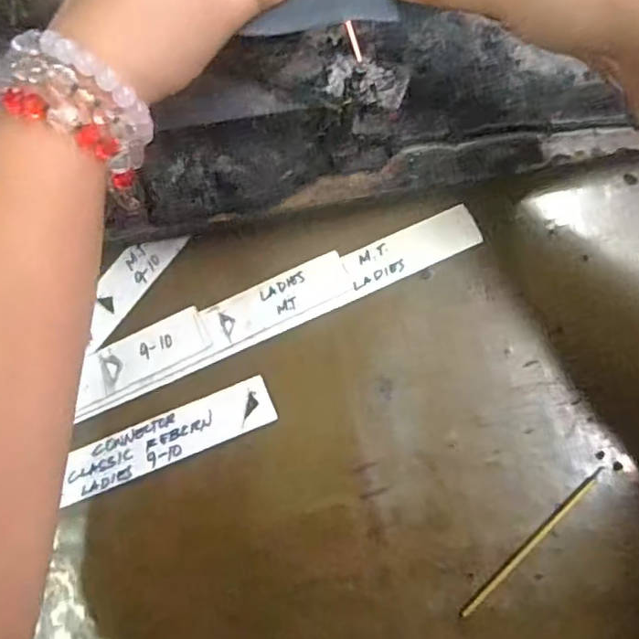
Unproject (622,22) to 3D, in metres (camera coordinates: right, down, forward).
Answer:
(0.114, -0.113, 0.229)

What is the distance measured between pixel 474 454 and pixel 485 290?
0.298 feet

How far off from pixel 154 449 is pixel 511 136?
258 mm

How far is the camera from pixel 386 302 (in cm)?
34.1

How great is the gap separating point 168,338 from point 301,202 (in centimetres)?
10.5

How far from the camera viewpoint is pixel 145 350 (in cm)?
33.0

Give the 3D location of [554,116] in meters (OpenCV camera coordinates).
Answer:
(0.129, -0.112, 0.332)

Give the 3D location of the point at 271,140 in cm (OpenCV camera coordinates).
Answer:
(-2.5, -9.5, 31.4)

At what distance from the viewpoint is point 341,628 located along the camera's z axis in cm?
31.5

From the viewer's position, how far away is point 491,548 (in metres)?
0.322

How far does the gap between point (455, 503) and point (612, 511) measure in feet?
0.258

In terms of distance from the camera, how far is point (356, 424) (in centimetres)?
33.0

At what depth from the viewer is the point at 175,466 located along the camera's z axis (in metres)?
0.323

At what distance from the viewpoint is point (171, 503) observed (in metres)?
0.320

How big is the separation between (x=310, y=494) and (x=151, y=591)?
0.312 feet

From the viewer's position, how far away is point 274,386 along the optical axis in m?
0.331

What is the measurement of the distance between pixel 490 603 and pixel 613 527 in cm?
7.4

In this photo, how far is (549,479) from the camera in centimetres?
32.7
